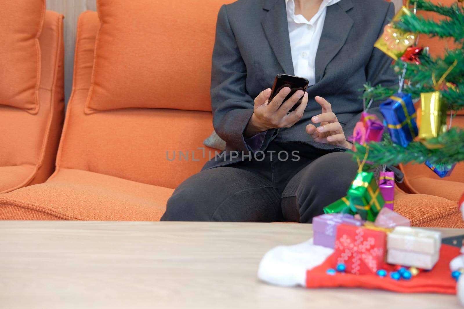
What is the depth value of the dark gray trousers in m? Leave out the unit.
1.43
